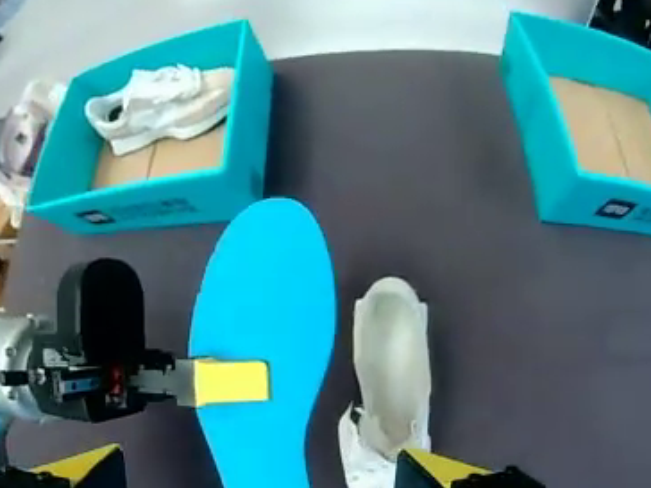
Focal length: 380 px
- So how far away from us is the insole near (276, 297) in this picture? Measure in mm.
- It's about 209 mm away.
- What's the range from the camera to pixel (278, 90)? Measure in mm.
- Approximately 625 mm.
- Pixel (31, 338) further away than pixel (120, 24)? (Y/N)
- N
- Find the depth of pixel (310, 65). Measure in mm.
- It's roughly 636 mm from the lens.
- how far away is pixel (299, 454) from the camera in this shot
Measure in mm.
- 190 mm from the camera.
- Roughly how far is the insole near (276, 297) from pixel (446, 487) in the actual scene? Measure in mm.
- Around 149 mm.
